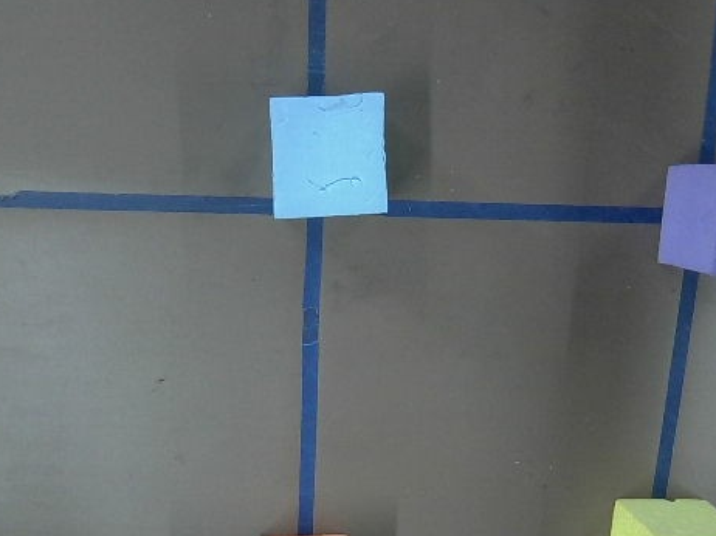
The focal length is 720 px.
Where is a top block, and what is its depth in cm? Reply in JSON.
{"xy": [327, 140], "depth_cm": 36.8}
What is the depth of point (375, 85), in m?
0.419
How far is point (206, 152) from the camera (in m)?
0.423
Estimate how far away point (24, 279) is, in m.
0.435
